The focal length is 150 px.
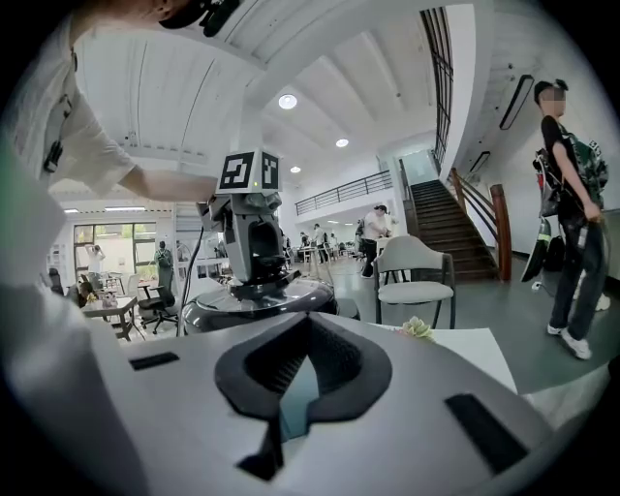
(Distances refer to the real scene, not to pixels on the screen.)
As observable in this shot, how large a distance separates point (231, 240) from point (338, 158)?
313.50 inches

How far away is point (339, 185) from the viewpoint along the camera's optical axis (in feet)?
21.708

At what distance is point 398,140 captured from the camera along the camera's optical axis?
15.900ft

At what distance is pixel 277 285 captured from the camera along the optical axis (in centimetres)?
20.3

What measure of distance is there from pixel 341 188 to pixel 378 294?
6603 mm

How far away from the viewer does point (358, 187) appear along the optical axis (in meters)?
6.141

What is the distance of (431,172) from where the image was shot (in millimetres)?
4407

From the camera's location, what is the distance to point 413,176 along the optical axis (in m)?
4.864

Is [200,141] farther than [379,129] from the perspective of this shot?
No

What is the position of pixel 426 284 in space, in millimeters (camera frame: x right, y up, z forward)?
(785, -278, 810)

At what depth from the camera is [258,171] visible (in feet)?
0.570

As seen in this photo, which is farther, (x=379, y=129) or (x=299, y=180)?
(x=299, y=180)

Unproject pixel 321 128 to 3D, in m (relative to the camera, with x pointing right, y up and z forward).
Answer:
(0.492, 4.940, 5.355)

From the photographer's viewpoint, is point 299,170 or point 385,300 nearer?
point 385,300

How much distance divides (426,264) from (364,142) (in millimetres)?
7081

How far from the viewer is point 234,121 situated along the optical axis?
1.135 m

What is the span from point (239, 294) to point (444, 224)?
3.933 m
